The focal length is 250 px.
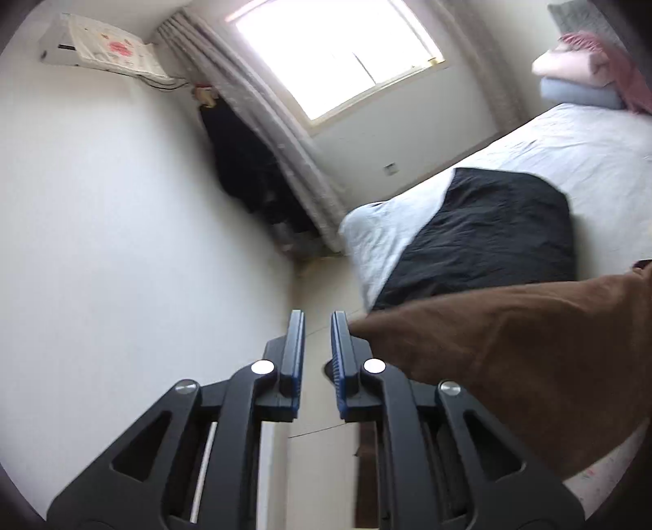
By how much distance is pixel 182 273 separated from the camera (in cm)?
88.4

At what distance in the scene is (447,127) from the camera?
66.15 inches

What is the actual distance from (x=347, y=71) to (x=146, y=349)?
219.8 centimetres

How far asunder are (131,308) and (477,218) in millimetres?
948

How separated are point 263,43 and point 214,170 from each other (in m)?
1.267

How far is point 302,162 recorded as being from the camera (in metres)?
1.489

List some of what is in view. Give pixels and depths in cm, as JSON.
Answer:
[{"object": "black garment", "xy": [489, 232], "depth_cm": 38.3}]

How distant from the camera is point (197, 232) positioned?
1053 mm

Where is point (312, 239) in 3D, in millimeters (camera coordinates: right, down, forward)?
(-29, -134, 1855)

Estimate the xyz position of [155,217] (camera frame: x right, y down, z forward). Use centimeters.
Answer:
(-64.4, -15.8, 84.6)

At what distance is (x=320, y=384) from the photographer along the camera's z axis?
1022 mm

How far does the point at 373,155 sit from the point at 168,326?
1.789 metres

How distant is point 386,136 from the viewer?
1.759m

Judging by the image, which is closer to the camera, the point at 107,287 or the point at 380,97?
the point at 107,287

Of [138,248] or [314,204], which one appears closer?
[138,248]

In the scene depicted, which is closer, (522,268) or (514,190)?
(522,268)

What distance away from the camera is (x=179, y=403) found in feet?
0.195

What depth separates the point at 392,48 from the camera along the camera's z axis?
1.508 m
